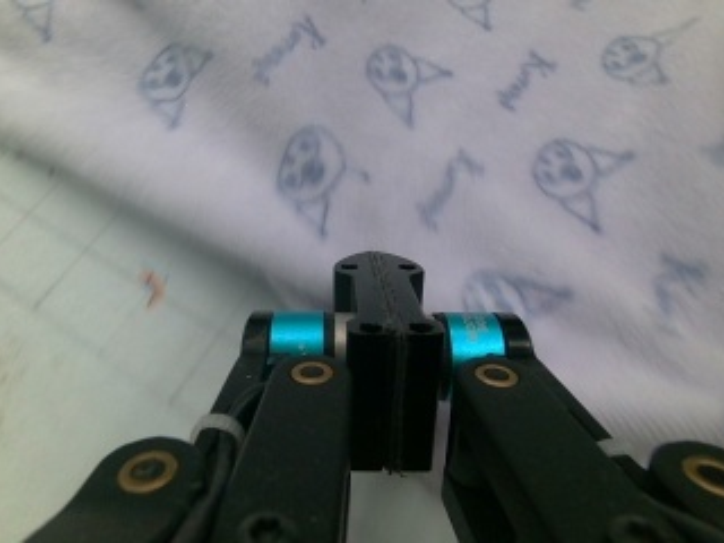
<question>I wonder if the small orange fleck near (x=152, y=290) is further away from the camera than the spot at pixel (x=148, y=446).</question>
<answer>Yes</answer>
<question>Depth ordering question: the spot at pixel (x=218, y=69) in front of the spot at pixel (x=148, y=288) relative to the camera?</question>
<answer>No</answer>
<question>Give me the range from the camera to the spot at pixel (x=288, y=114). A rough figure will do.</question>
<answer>154 mm</answer>
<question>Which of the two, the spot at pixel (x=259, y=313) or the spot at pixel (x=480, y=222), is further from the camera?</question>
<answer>The spot at pixel (x=480, y=222)</answer>
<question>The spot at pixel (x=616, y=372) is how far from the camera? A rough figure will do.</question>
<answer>120 mm</answer>
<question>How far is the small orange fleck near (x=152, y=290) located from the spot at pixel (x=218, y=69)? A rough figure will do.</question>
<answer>82 mm</answer>
